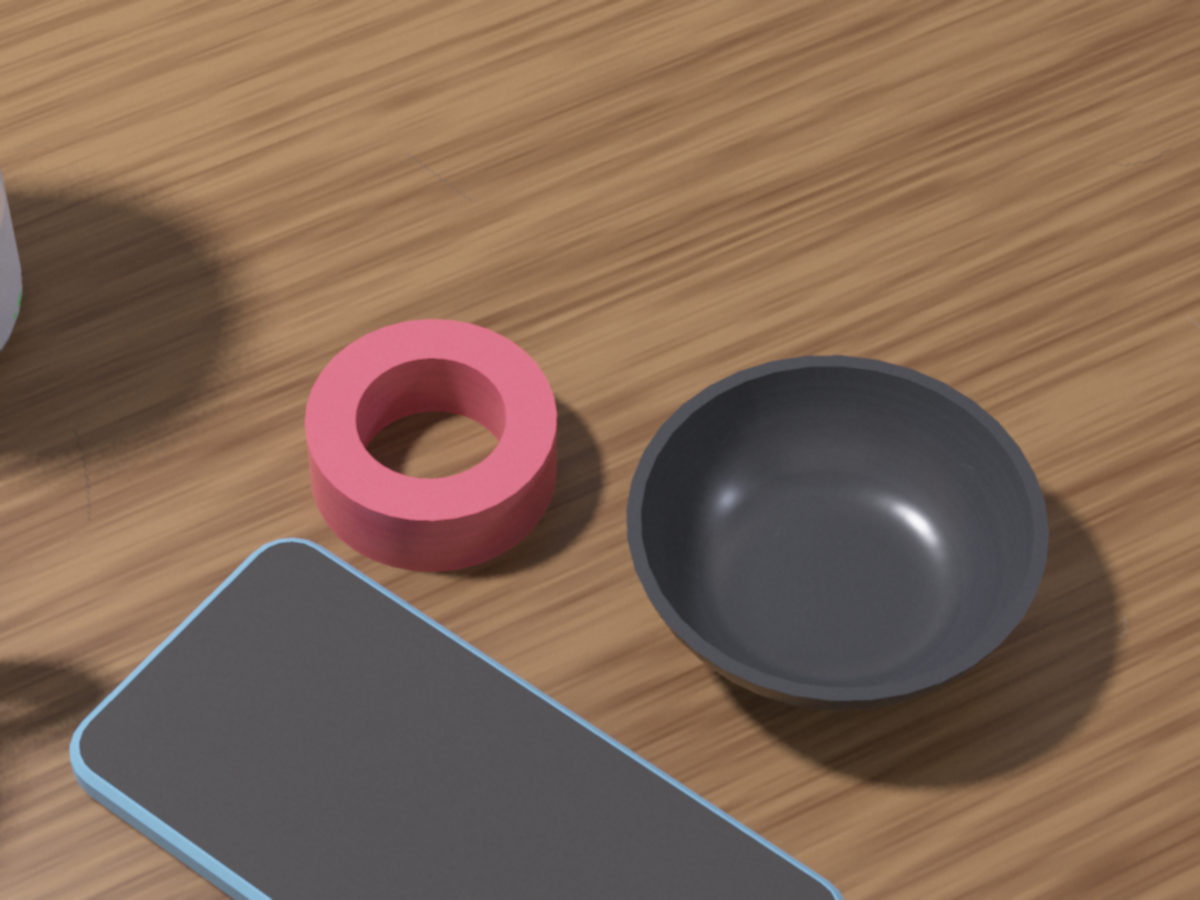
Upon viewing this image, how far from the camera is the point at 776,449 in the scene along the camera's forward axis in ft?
2.425

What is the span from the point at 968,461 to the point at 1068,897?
0.097m

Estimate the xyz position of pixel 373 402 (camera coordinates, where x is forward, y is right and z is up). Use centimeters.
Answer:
(74.6, -4.9, 1.0)

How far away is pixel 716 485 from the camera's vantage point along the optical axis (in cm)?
73.4

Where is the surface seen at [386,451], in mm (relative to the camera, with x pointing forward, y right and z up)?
(752, -46, 0)

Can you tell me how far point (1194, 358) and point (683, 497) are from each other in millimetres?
125

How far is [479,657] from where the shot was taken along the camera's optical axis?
71.1cm

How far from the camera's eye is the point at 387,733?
2.298ft

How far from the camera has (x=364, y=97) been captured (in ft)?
2.668

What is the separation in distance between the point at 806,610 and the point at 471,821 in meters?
0.087

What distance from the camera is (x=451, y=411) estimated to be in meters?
0.758

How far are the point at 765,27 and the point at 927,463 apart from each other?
0.142 meters

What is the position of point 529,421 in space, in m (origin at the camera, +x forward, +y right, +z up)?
(0.734, -0.015, 0.006)

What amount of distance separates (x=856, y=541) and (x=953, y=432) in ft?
0.101

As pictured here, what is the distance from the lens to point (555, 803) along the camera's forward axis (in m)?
0.691

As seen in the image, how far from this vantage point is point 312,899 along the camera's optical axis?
678 millimetres

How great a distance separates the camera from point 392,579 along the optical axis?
0.733 meters

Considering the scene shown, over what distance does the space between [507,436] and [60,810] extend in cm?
12.1
